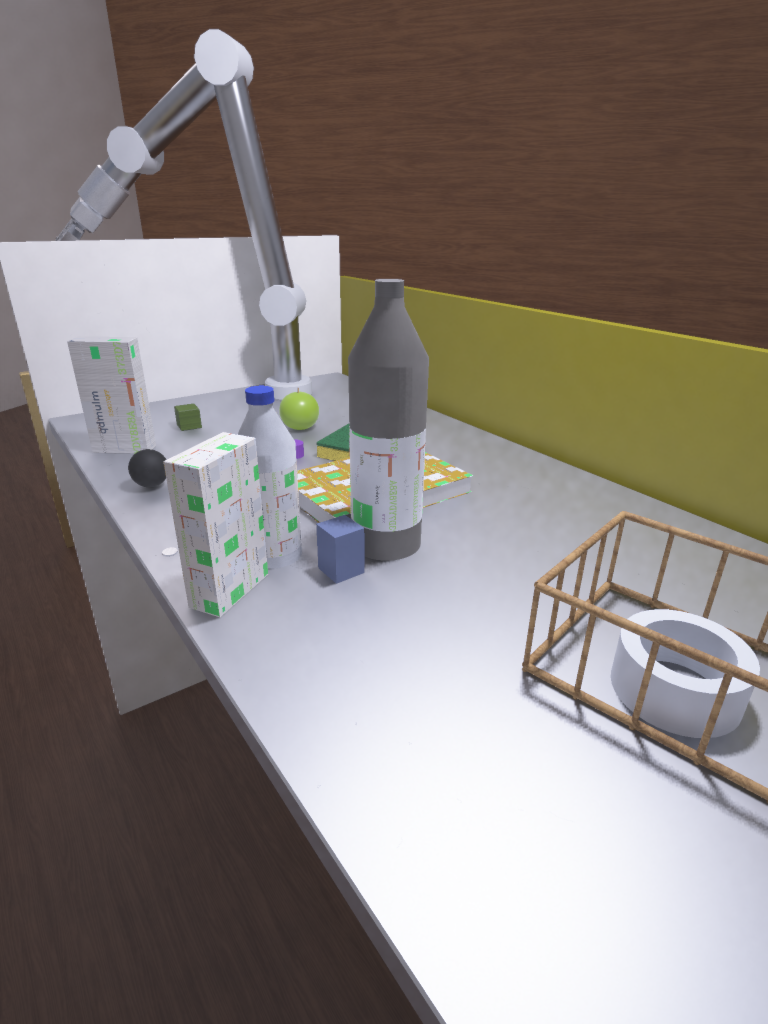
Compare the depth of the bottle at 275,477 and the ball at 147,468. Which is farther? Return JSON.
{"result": "ball"}
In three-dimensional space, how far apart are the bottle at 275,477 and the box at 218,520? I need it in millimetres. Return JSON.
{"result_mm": 93}
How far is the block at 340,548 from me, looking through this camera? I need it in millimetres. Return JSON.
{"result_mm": 653}
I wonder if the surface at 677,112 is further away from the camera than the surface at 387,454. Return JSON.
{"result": true}
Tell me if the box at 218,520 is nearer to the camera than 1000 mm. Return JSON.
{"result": true}
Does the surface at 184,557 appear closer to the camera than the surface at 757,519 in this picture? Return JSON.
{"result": true}
